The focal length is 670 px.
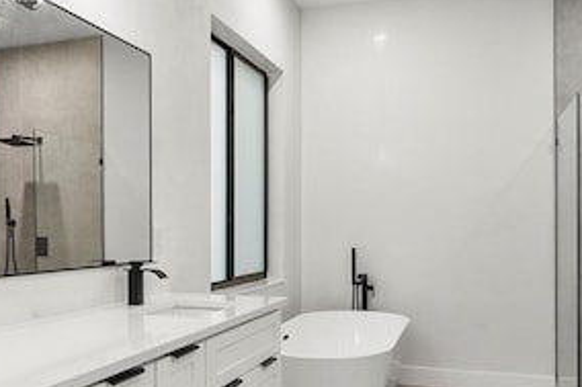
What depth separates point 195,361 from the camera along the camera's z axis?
178cm

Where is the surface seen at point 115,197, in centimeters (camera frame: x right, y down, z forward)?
(-65, 2, 250)

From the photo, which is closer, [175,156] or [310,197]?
[175,156]

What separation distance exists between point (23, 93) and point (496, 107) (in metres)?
3.46

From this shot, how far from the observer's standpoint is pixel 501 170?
15.3 feet

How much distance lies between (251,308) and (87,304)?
22.6 inches

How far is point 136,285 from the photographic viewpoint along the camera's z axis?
2.45 meters

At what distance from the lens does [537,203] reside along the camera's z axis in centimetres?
459

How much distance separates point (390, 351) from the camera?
354 cm

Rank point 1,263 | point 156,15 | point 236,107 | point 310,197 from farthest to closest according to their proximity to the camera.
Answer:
point 310,197
point 236,107
point 156,15
point 1,263

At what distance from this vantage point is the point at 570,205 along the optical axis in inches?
158

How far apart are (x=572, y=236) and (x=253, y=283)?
1.89 meters

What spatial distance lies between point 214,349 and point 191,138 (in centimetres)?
149

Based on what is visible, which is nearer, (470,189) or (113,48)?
(113,48)

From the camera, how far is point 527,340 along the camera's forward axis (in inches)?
178

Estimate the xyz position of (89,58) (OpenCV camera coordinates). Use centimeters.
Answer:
(-70, -46, 237)

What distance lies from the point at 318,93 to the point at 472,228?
149 centimetres

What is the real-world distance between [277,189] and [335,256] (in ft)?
2.32

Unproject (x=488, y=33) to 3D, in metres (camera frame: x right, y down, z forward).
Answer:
(1.33, -1.06, 4.77)

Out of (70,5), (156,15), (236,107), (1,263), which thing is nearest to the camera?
(1,263)

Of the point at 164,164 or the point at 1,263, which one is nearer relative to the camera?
the point at 1,263

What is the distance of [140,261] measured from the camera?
2608 millimetres

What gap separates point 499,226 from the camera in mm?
4655
